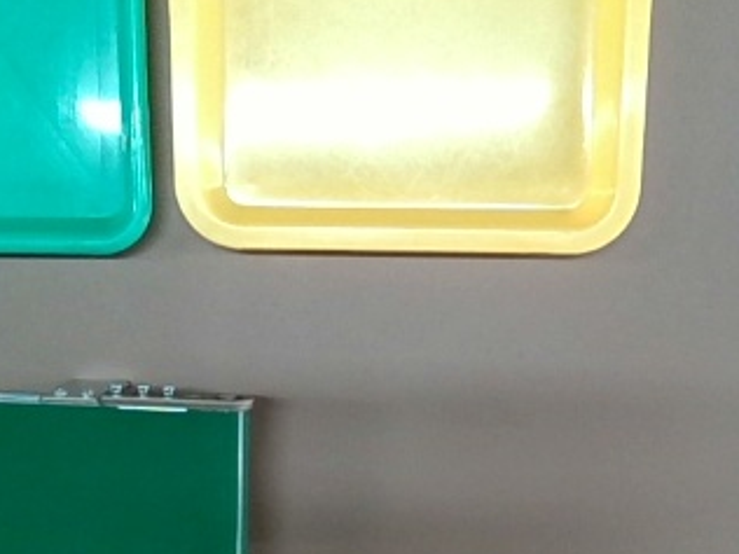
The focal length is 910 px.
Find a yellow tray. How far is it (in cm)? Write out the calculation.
Location: (415, 15)
Edge pixels: (174, 46), (646, 46)
Span in the image = 646 − 174 = 472 px
Physical span ≈ 26.3 cm
Distance = focal length × physical span / span in the image = 910 × 26.3 / 472 = 50.7 cm
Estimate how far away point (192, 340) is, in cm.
55.3
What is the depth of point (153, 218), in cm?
53.9
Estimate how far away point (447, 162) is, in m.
0.534
